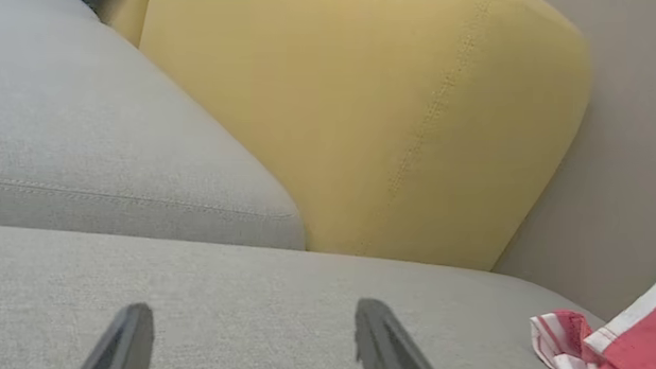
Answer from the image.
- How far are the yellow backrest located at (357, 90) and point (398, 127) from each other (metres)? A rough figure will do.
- Straight line: 0.09 m.
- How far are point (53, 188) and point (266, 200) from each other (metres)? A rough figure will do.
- Straight line: 0.27 m.
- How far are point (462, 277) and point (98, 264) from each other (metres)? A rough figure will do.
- Straight line: 0.42 m.
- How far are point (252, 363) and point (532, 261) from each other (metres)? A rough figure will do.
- Straight line: 0.67 m.
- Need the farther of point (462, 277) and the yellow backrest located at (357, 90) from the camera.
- The yellow backrest located at (357, 90) is further.
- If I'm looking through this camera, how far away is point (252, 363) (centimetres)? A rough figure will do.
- Depth: 27 cm.
